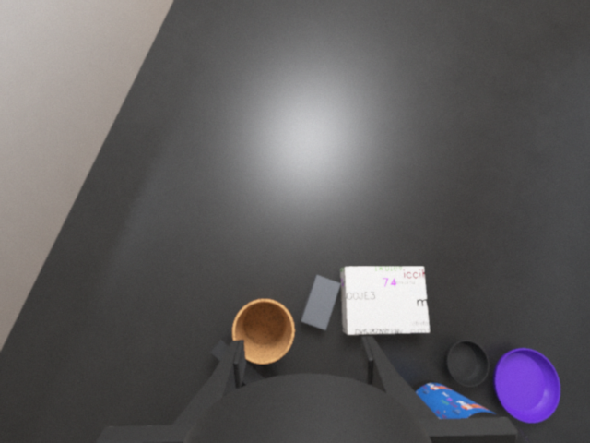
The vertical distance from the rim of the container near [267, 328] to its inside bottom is 7.6 cm.
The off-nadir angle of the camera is 13 deg.
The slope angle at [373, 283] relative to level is 0 deg.
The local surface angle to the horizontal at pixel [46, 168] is 90 deg.
